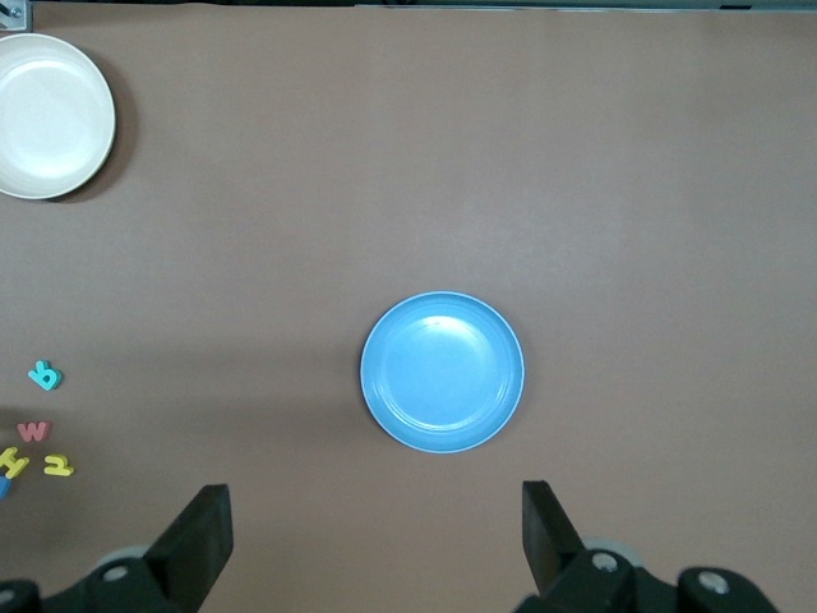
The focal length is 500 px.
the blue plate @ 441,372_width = 19.9 centimetres
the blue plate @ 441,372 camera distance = 61.4 centimetres
